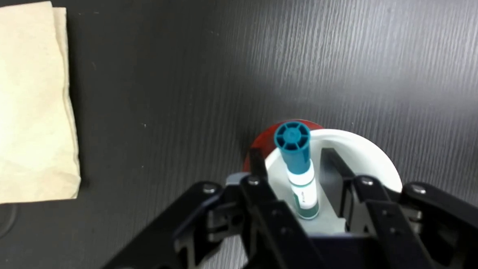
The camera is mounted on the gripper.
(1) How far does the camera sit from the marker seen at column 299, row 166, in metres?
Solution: 0.156
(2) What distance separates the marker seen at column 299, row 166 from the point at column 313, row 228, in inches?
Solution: 2.7
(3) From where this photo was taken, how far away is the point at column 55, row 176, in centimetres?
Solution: 26.1
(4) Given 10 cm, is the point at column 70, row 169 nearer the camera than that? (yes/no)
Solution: No.
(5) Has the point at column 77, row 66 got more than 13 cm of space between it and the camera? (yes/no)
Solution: Yes.
